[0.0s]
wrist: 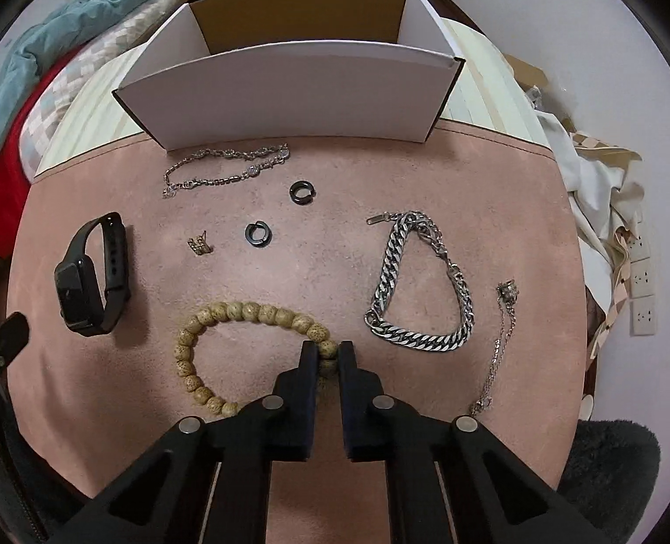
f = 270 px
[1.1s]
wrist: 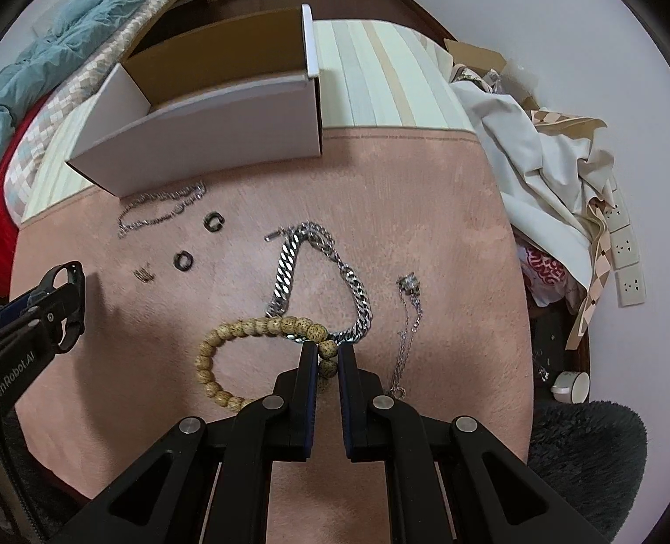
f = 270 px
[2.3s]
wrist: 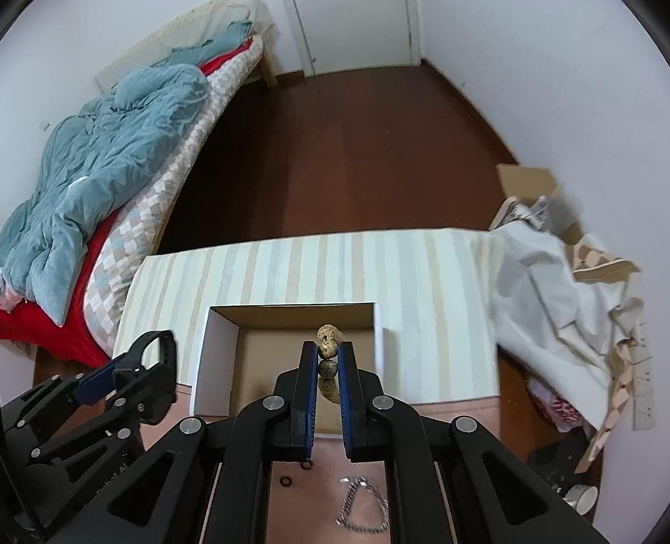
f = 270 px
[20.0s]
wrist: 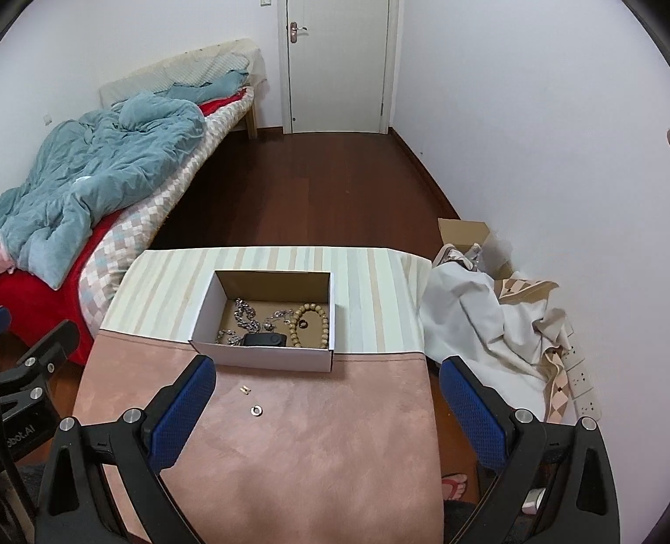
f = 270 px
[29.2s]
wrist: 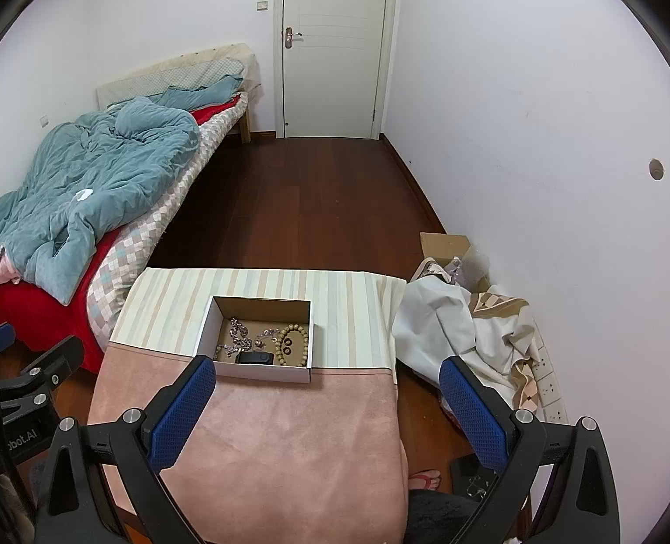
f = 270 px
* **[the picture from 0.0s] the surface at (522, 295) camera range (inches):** 5.4
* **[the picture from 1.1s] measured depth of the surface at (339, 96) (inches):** 7.6
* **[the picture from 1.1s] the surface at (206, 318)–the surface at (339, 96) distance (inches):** 7.9
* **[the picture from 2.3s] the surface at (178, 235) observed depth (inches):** 41.8
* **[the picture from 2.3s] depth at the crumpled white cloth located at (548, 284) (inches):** 19.0
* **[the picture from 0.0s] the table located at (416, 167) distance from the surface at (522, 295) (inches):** 4.1
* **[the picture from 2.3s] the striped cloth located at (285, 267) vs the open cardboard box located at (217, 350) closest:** open cardboard box
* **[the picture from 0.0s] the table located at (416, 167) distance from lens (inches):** 6.0
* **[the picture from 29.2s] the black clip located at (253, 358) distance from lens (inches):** 15.1
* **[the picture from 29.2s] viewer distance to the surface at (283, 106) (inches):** 78.4
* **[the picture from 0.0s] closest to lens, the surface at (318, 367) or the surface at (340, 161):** surface at (318, 367)
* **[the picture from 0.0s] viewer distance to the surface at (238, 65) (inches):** 3.7
